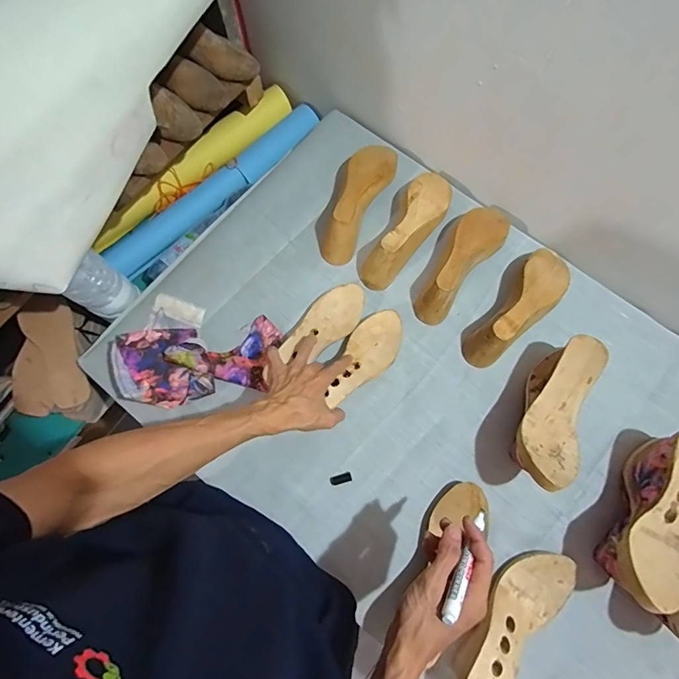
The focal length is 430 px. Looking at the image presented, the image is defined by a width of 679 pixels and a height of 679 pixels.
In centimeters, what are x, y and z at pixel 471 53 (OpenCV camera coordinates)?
(18.7, -40.3, 60.2)

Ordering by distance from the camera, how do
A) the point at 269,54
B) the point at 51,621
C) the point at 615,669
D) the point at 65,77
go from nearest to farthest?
the point at 51,621
the point at 65,77
the point at 615,669
the point at 269,54

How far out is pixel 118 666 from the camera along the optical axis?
22.1 cm

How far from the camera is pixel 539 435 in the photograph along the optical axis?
1.981ft

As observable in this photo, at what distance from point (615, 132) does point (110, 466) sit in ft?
2.604

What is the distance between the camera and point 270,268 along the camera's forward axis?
77.9 centimetres

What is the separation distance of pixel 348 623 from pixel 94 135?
70.9 centimetres

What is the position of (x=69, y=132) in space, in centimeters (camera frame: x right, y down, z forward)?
(-33.0, -25.2, 51.9)

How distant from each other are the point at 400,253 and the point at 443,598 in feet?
1.631

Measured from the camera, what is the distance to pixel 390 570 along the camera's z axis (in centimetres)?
63.5

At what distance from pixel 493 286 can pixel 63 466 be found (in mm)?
689

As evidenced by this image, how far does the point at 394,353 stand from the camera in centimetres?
71.3

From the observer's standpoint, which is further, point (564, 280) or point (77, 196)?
point (564, 280)

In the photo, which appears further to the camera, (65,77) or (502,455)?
(502,455)

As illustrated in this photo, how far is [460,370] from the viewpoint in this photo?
0.727 metres

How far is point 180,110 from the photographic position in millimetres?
769

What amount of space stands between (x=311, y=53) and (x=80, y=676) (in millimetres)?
993

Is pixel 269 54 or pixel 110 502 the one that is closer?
pixel 110 502

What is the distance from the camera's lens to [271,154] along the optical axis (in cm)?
93.1

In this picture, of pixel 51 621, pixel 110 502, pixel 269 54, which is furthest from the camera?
pixel 269 54

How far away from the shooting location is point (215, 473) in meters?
0.668

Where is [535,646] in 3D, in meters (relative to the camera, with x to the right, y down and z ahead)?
(0.290, 0.453, 0.629)

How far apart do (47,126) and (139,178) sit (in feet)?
0.840
